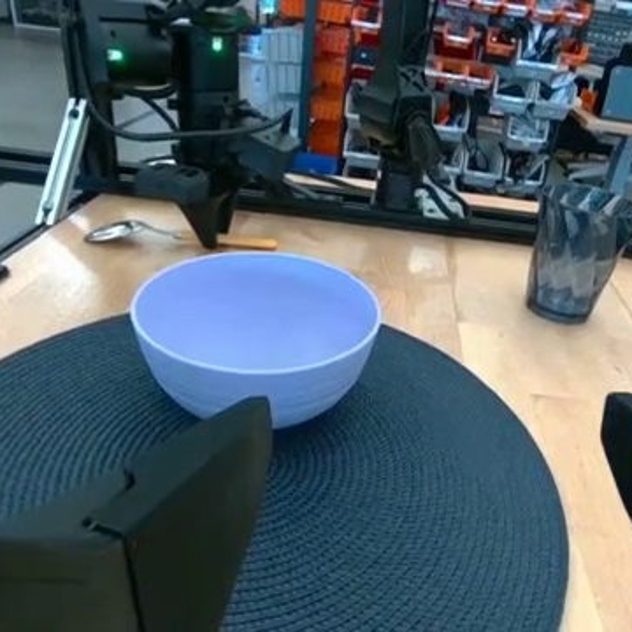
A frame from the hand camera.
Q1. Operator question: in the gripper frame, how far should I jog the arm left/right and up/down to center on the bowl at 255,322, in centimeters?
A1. 10.1 centimeters left / 9.1 centimeters down.

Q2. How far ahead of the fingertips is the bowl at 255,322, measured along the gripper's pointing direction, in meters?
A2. About 0.289 meters.

